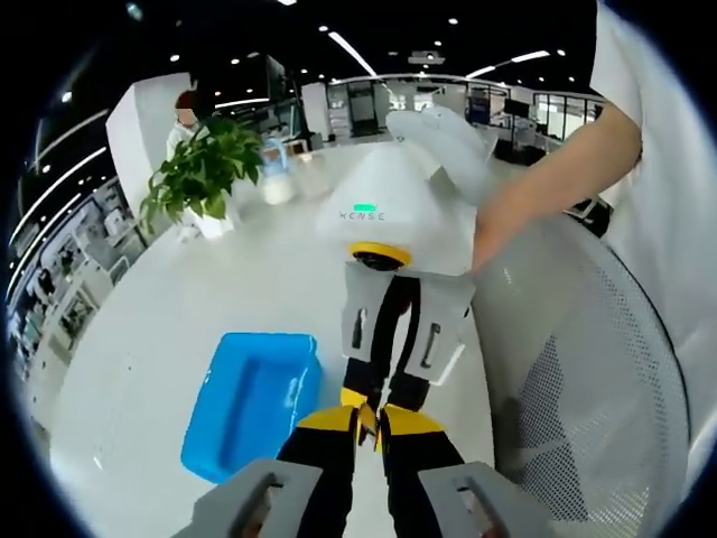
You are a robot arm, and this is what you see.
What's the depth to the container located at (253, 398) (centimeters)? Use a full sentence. From where the picture was taken, the container located at (253, 398) is about 23 cm away.
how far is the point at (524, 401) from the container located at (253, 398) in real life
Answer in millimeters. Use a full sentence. The actual distance between the container located at (253, 398) and the point at (524, 401) is close to 310 mm.
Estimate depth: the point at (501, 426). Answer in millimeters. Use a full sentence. Looking through the camera, the point at (501, 426) is about 205 mm away.
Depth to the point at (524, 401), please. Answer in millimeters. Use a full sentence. The distance from the camera to the point at (524, 401) is 203 mm.
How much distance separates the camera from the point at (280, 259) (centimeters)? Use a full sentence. In camera coordinates, the point at (280, 259) has a depth of 43 cm.
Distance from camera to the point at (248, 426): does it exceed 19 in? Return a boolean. false
